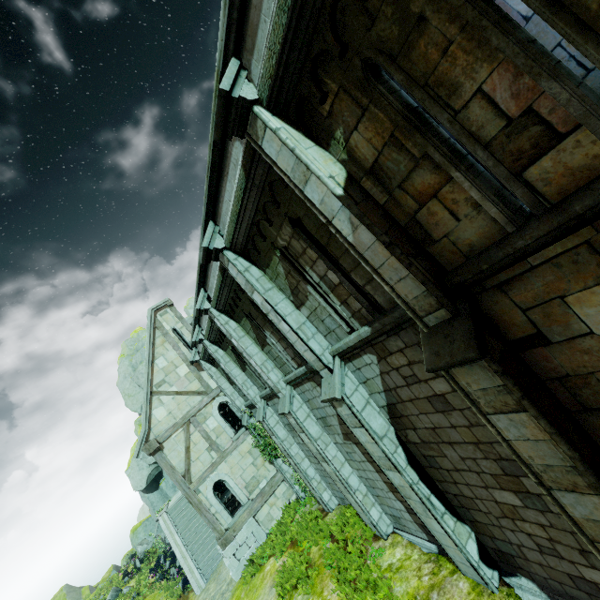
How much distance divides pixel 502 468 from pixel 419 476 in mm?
2027

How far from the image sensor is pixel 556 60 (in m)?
2.51

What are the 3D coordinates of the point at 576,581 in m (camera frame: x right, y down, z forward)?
(4.49, 4.58, 4.88)

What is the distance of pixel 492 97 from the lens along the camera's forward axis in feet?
9.00

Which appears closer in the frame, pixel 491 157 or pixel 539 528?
pixel 491 157

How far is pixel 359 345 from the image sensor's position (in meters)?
6.05

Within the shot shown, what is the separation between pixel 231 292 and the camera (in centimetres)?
919

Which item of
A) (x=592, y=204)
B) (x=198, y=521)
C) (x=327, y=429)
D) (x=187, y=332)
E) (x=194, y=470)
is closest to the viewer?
(x=592, y=204)

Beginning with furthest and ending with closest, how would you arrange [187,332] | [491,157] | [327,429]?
[187,332] → [327,429] → [491,157]

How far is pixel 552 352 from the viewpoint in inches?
138

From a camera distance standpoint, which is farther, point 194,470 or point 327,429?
point 194,470

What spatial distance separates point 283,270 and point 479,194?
4094mm

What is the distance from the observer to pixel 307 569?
10109 millimetres

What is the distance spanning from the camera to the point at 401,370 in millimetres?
5559

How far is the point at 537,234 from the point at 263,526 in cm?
1736

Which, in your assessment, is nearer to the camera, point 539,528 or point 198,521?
point 539,528

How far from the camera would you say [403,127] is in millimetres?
3355

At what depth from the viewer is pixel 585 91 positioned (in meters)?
2.41

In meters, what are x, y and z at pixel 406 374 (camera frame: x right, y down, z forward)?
(1.95, 1.37, 5.51)

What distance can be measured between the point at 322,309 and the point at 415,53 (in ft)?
14.4

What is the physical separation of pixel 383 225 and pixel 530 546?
20.4 feet

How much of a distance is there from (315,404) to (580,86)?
8.70m

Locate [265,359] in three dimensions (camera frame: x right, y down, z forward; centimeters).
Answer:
(-116, 202, 1019)
